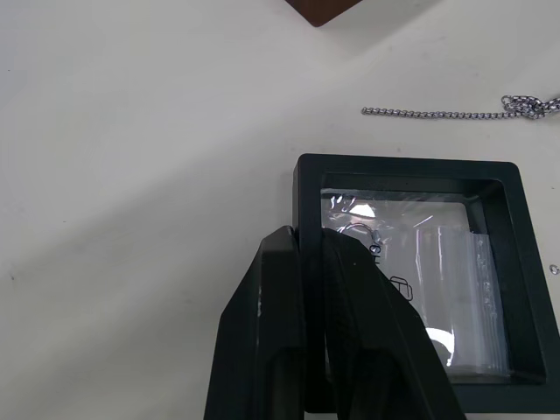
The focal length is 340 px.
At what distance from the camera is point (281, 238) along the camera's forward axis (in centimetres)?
9.0

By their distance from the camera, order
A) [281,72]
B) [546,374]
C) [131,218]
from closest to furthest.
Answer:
[546,374] → [131,218] → [281,72]

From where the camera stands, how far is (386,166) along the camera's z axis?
3.91 inches

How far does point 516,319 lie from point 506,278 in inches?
0.45

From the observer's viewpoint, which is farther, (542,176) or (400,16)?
(400,16)

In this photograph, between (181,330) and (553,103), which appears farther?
(553,103)

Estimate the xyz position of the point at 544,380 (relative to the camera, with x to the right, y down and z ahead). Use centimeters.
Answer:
(6.6, 4.3, 8.4)

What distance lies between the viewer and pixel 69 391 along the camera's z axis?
91 millimetres

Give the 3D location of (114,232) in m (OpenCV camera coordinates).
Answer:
(-0.051, 0.007, 0.106)

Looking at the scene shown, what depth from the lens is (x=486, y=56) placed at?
0.456ft

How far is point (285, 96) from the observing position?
126mm

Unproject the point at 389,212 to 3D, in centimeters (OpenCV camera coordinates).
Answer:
(3.5, 0.1, 10.8)

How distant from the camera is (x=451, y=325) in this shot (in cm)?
10.0

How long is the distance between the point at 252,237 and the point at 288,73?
6.5 centimetres

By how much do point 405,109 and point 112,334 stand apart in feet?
0.41

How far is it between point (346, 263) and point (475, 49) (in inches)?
4.80

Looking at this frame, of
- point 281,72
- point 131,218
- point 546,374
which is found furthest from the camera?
point 281,72

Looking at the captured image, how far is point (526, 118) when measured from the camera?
0.426ft

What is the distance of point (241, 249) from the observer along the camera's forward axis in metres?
0.11

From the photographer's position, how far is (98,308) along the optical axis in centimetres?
9.9

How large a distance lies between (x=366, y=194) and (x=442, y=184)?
0.075ft

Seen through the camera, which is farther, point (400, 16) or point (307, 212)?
point (400, 16)
